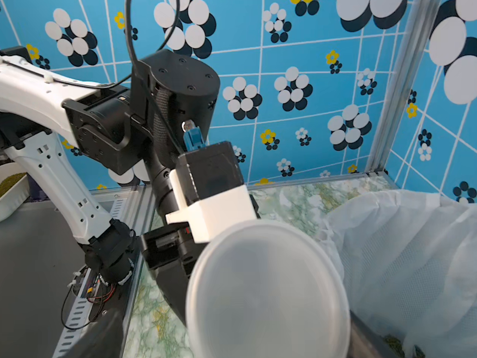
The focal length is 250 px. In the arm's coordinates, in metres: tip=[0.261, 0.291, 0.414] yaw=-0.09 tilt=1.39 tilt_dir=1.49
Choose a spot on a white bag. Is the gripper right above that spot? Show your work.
White bag: pixel (450, 282)
Spot straight below the gripper: (223, 323)
Gap right in the image ≈ 0.292 m
Gap up in the image ≈ 0.149 m
Image right, in the arm's axes = (cos(yaw), sin(yaw)) = (cos(-0.09), sin(-0.09)) = (0.996, -0.090)
Image up, in the arm's axes = (-sin(yaw), cos(yaw)) = (0.090, 0.996)
Move = gap right × image right + gap up × image up = 0.292 × (0.996, -0.090) + 0.149 × (0.090, 0.996) = (0.304, 0.122) m
New position = tip + move = (0.261, 0.291) + (0.304, 0.122) = (0.565, 0.413) m
Distance to move = √(0.304² + 0.122²) = 0.328 m
Lined up (within 0.02 m)? 0.328 ≥ 0.02, so no
